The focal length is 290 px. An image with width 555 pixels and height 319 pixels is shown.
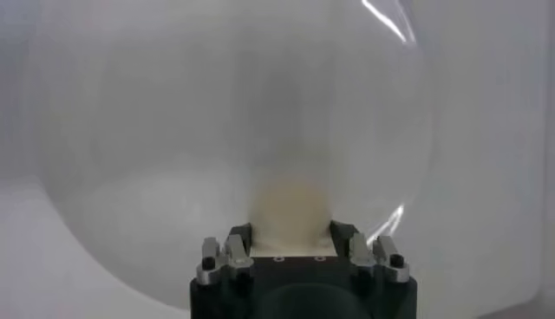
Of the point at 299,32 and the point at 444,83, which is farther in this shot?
the point at 444,83

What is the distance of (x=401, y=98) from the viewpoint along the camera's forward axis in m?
0.263

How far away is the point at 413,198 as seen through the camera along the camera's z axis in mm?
287

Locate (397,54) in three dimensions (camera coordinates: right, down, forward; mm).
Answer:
(106, -99, 254)

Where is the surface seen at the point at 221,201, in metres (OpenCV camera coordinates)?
(-0.048, 0.030, 0.237)

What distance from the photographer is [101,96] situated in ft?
0.676

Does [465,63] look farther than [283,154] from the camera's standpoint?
Yes

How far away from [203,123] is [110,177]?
0.080 metres

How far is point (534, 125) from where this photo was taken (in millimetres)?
323

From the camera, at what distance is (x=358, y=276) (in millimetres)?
151

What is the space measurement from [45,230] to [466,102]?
39.2 centimetres

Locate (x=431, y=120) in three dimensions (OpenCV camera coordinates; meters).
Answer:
(0.151, -0.044, 0.282)

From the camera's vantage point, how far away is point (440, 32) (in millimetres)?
277

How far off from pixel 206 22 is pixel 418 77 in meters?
0.196

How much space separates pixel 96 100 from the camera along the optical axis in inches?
8.08

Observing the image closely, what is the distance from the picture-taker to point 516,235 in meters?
0.334

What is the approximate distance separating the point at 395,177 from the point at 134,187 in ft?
0.759

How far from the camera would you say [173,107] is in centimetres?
22.0

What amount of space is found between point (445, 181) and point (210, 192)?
238 millimetres

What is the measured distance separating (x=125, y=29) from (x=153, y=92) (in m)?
0.047

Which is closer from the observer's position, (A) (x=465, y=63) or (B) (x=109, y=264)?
(B) (x=109, y=264)
